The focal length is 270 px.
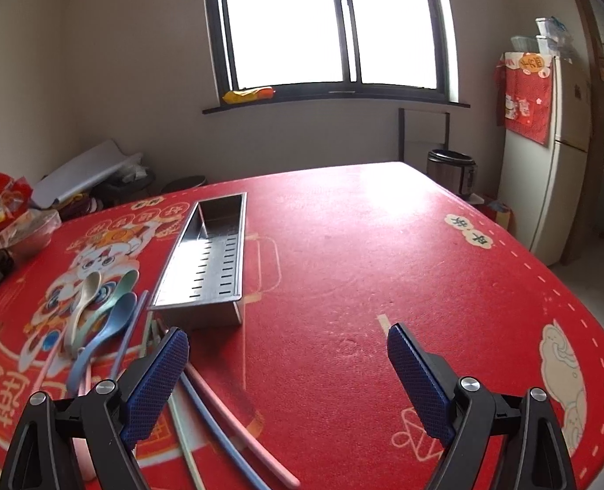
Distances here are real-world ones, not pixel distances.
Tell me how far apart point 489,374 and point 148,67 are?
1608 mm

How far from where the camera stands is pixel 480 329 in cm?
22.1

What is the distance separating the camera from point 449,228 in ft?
1.281

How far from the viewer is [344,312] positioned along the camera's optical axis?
264 mm

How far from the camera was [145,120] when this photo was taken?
3.715 ft

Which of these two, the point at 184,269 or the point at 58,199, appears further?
the point at 58,199

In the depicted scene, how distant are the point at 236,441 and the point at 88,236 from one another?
1.961 feet

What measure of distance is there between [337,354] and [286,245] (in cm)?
19.6

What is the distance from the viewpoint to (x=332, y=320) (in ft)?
0.845

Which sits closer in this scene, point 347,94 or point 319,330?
point 319,330

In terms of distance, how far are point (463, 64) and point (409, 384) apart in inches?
74.63

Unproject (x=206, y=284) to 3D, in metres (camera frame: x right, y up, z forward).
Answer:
(-0.118, -0.048, 0.319)

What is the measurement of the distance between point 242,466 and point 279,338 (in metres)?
0.125

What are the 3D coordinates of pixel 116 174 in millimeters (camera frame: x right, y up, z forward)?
(-837, 335, 1003)

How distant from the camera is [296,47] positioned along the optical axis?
1196 mm

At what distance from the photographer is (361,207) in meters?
0.478

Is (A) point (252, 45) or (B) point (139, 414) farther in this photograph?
(A) point (252, 45)

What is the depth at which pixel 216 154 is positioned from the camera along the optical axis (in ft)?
4.248

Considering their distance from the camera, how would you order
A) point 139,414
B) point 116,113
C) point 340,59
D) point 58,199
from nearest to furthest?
point 139,414 → point 58,199 → point 116,113 → point 340,59

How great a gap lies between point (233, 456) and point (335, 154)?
1424 millimetres

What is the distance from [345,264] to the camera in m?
0.334

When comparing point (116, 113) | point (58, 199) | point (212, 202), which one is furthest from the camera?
point (116, 113)

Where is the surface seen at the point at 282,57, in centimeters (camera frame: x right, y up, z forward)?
(-8.5, 101.8, 121.7)
